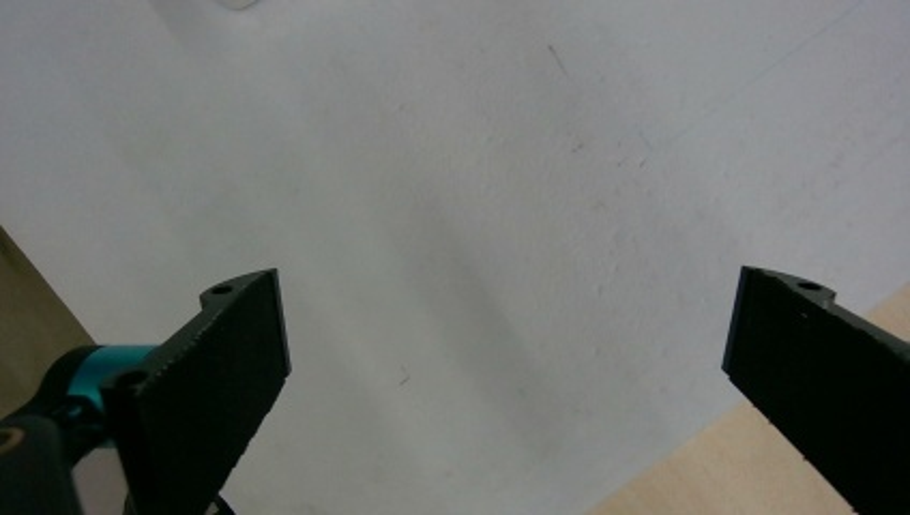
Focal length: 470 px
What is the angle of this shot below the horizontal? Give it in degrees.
86
